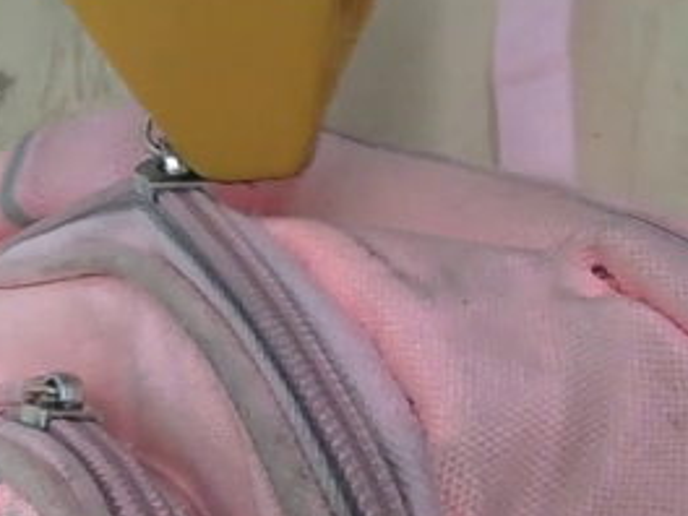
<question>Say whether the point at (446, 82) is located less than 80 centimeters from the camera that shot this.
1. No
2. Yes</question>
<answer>2</answer>
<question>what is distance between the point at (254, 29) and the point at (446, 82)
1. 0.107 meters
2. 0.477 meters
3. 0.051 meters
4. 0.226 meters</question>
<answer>4</answer>
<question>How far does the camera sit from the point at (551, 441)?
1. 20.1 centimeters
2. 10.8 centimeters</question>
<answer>2</answer>
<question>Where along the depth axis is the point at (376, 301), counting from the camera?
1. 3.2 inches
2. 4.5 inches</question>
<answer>2</answer>
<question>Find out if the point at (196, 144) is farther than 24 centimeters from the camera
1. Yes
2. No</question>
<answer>2</answer>
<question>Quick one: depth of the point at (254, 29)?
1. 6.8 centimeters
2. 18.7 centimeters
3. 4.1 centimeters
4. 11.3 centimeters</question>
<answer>4</answer>
